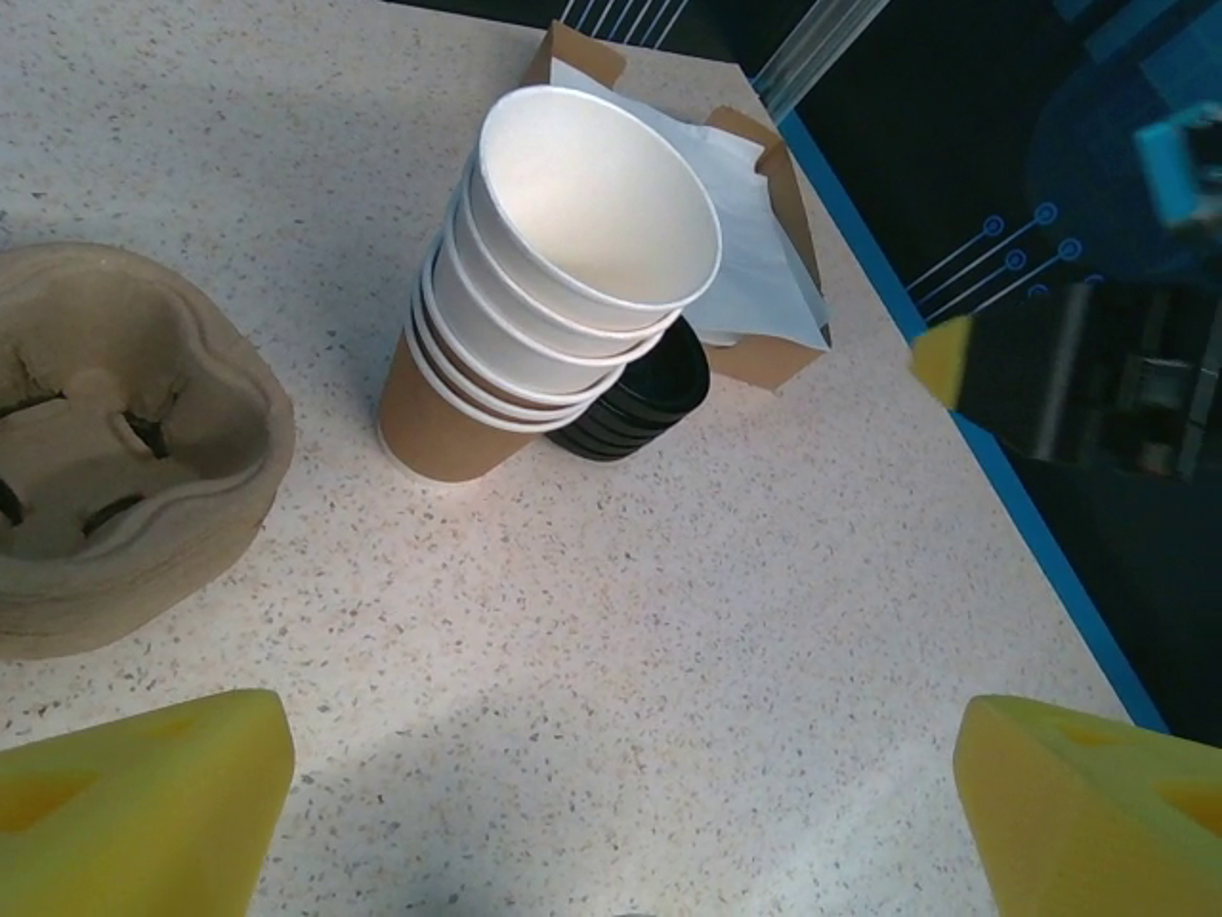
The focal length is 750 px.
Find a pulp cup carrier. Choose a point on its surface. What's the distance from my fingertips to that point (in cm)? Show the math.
Where the fingertips would meet: at (621, 730), depth ≈ 9.3 cm
Pulp cup carrier: at (115, 459), depth ≈ 24.5 cm
Forward = object depth - fingertip depth = 24.5 - 9.3 = 15.2 cm
Right of the fingertips ≈ -16.6 cm
Down from the fingertips ≈ -3.4 cm
Distance = √(forward² + right² + down²) = √(15.2² + (-16.6)² + (-3.4)²) = 22.8 cm
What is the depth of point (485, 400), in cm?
27.6
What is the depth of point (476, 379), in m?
0.271
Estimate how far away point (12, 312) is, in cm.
21.7
